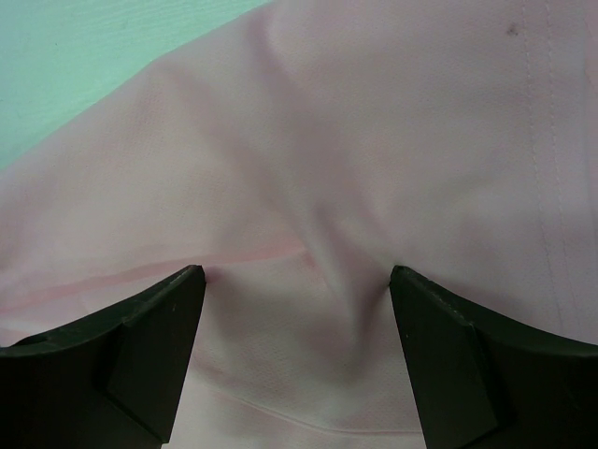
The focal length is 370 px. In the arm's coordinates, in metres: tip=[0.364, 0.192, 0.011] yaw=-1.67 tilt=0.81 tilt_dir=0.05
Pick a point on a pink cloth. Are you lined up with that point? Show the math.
Pink cloth: at (319, 145)
Where the gripper would land if lowered vertically: (295, 274)
Error right in the picture ≈ 0.009 m
Error up in the picture ≈ 0.052 m
Picture right, in the arm's axes = (cos(yaw), sin(yaw)) = (cos(-1.67), sin(-1.67)) = (-0.099, -0.995)
Picture up, in the arm's axes = (-sin(yaw), cos(yaw)) = (0.995, -0.099)
Move = error right × picture right + error up × picture up = 0.009 × (-0.099, -0.995) + 0.052 × (0.995, -0.099) = (0.051, -0.014) m
Target = tip + move = (0.364, 0.192) + (0.051, -0.014) = (0.415, 0.178) m
Length of the move = √(0.051² + (-0.014)²) = 0.053 m
Lined up (within 0.02 m)? 0.053 ≥ 0.02, so no
